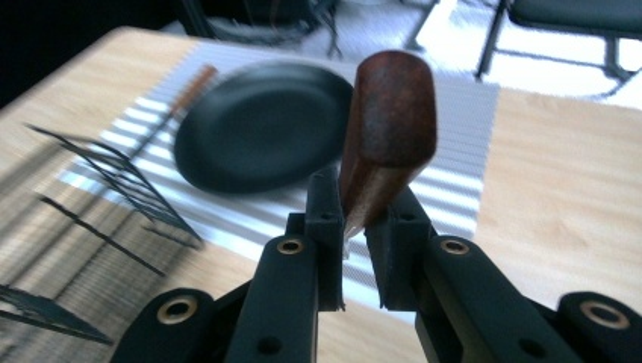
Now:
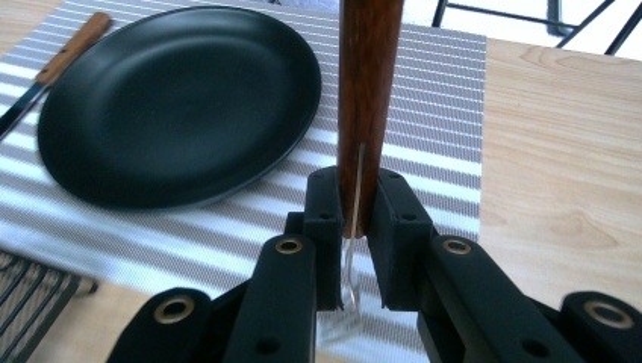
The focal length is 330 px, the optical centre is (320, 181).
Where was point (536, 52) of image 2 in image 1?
[542, 99]
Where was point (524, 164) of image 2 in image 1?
[518, 182]
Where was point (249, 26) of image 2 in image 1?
[314, 77]
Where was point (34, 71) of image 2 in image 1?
[163, 105]
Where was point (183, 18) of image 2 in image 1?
[268, 70]
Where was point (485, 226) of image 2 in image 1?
[480, 225]
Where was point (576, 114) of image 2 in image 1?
[568, 147]
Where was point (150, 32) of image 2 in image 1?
[244, 79]
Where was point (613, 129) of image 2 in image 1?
[599, 159]
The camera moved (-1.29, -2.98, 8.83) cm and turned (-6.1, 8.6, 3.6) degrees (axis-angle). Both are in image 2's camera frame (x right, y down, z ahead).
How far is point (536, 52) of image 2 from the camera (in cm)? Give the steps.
Same point in image 1: (542, 99)
Lens distortion: small
Without the rotation = (542, 99) rotated by (6.1, -8.6, -3.6) degrees = (476, 57)
Parallax in x = 476 - 536 = -60 px
Pixels from centre = 476 - 320 = 156 px
Depth = (focal length * move right - pixels from centre * move ahead) / parallax = (330 * (-1.29) - 156 * 8.83) / (-60) = (-425.7 - 1377.48) / (-60) = -1803.18 / (-60) = 30.1 cm
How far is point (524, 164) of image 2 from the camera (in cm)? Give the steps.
Same point in image 1: (518, 182)
Lens distortion: small
Without the rotation = (518, 182) rotated by (6.1, -8.6, -3.6) degrees = (456, 138)
Parallax in x = 456 - 524 = -68 px
Pixels from centre = 456 - 320 = 136 px
Depth = (focal length * move right - pixels from centre * move ahead) / parallax = (330 * (-1.29) - 136 * 8.83) / (-68) = (-425.7 - 1200.88) / (-68) = -1626.58 / (-68) = 23.9 cm
